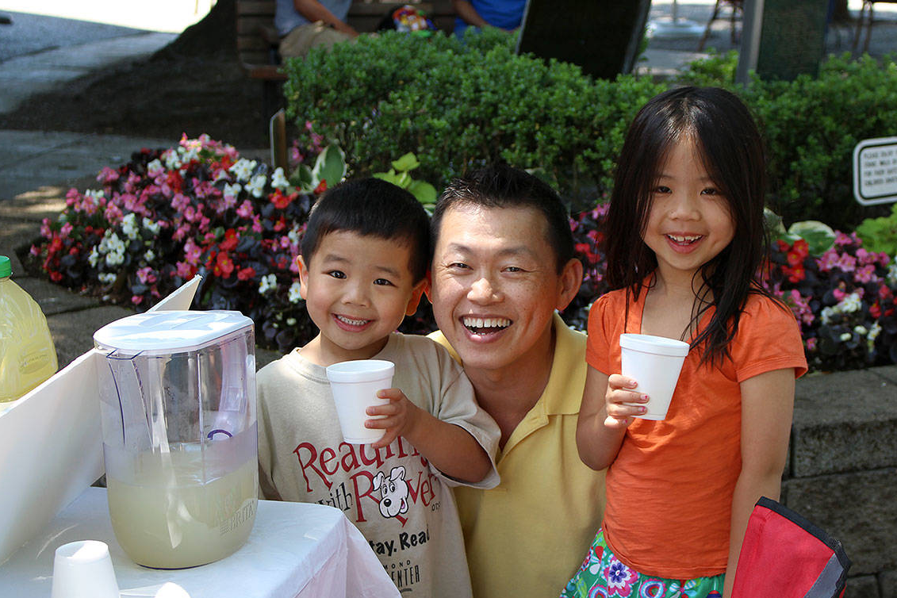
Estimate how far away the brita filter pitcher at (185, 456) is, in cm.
148.6
